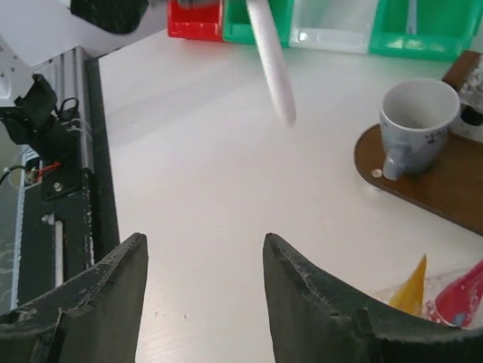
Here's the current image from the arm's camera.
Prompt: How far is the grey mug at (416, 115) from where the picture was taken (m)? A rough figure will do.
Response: Somewhere near 0.40 m.

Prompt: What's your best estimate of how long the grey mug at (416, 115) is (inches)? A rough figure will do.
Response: Looks like 4 in.

